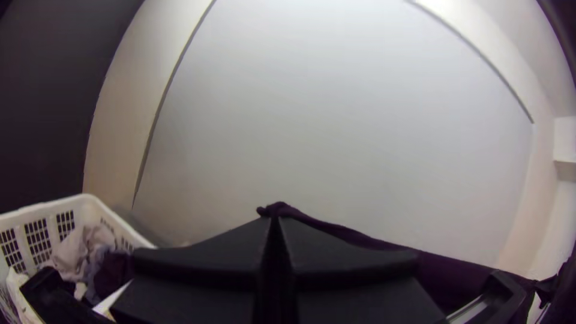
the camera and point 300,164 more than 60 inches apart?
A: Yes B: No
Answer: B
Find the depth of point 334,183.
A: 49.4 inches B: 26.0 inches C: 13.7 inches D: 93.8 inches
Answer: B
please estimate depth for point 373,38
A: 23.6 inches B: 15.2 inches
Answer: A
